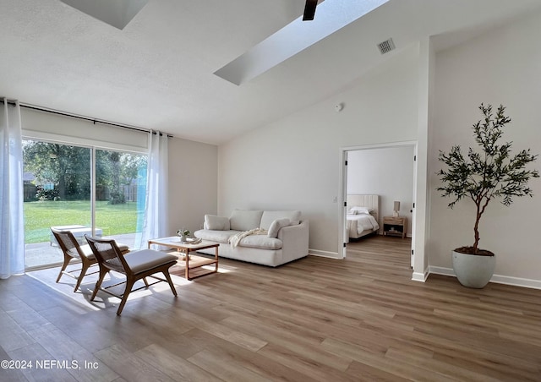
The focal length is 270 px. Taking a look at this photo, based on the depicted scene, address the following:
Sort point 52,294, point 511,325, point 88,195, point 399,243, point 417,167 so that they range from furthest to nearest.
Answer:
point 399,243
point 88,195
point 417,167
point 52,294
point 511,325

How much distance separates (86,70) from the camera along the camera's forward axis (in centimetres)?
324

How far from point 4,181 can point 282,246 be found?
155 inches

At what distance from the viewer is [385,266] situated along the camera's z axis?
4414 millimetres

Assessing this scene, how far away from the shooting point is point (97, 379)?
66.5 inches

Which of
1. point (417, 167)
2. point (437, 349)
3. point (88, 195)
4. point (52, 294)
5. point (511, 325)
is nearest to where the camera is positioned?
point (437, 349)

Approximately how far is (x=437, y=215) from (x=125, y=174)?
546 centimetres

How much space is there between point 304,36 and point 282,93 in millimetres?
1167

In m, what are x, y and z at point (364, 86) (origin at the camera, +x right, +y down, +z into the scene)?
(1.64, -1.82, 4.69)

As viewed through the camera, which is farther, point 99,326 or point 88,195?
point 88,195

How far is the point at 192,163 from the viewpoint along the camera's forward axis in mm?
6141

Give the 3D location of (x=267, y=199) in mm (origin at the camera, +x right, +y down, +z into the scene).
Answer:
(-64, 175, 5859)

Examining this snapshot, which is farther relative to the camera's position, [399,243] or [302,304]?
[399,243]

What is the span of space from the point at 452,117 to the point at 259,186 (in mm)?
3714

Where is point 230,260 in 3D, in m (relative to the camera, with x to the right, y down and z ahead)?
(-0.72, 1.25, 4.84)

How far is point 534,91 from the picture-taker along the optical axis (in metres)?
3.52

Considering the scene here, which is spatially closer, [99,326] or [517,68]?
[99,326]

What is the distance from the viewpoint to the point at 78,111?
4211 millimetres

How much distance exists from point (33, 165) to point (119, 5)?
2.84 meters

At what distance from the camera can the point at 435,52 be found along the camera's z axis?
4.10 meters

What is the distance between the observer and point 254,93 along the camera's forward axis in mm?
4512

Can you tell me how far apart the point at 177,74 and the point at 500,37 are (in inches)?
176

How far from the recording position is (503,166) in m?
3.67
